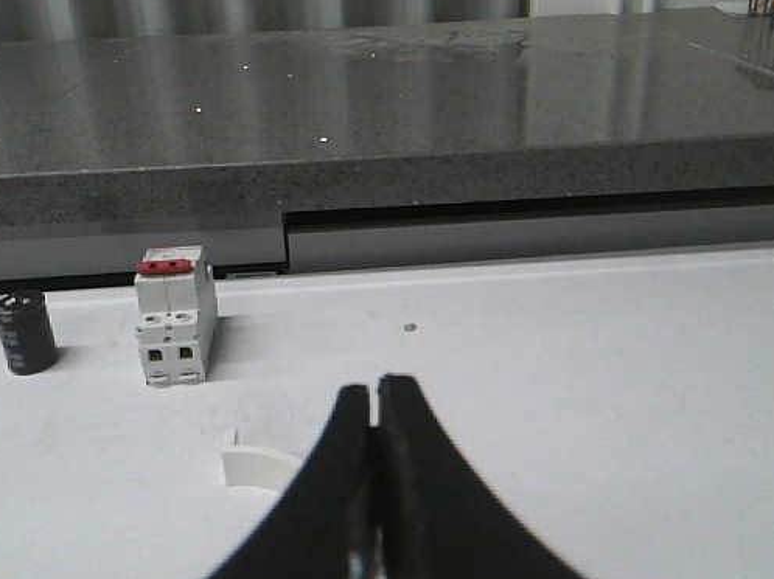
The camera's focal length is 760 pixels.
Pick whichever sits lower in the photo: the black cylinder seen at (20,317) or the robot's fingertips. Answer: The robot's fingertips are lower in the photo.
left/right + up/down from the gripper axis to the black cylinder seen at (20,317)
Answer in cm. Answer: Move the gripper 21.8 cm left and 14.4 cm down.
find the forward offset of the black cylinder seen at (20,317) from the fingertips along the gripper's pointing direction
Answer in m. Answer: 0.322 m along the approach axis.
